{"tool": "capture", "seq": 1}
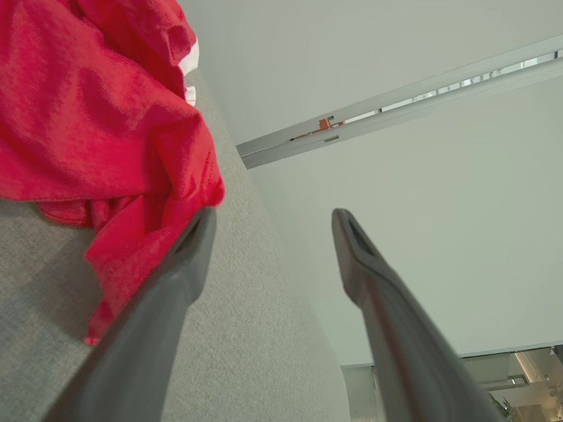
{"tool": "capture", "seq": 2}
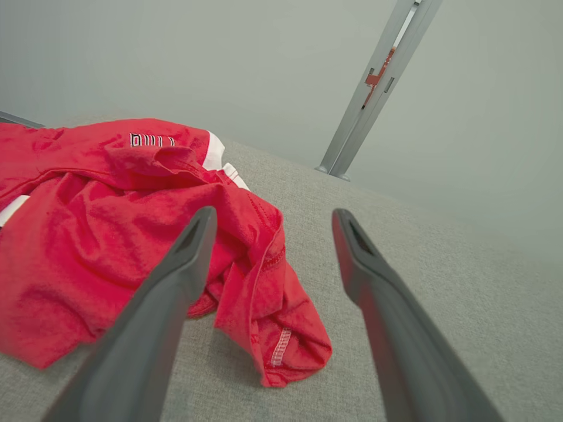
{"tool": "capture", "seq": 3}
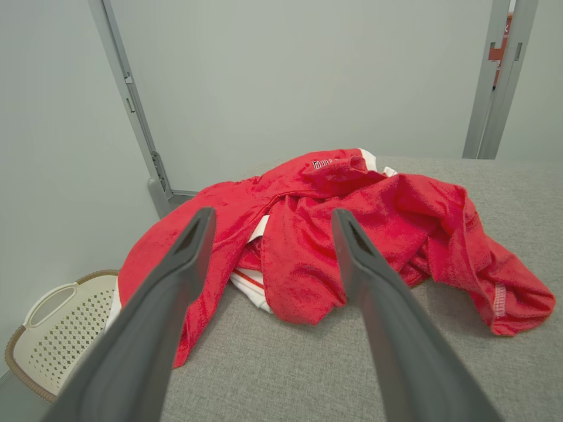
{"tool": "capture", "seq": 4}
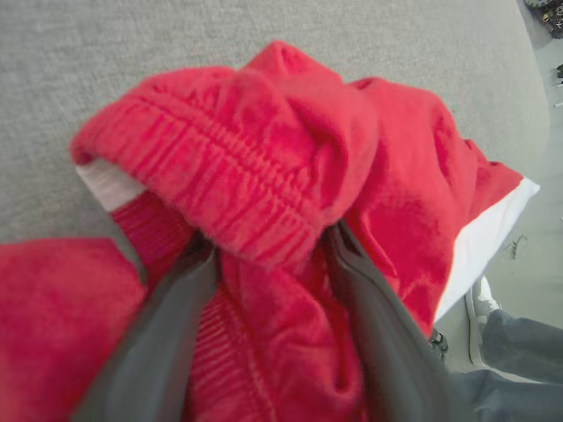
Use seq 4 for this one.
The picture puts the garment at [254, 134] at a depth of 8 centimetres.
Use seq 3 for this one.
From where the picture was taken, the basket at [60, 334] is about 57 centimetres away.
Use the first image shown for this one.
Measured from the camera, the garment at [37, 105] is 10 centimetres away.
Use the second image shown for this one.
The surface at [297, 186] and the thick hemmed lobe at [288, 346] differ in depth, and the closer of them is the thick hemmed lobe at [288, 346].
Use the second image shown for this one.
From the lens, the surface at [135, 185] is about 18 centimetres away.
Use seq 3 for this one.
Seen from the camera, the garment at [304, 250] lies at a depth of 22 centimetres.
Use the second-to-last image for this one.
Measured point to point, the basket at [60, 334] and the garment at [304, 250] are 64 centimetres apart.
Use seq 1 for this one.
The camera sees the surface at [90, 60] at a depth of 10 centimetres.
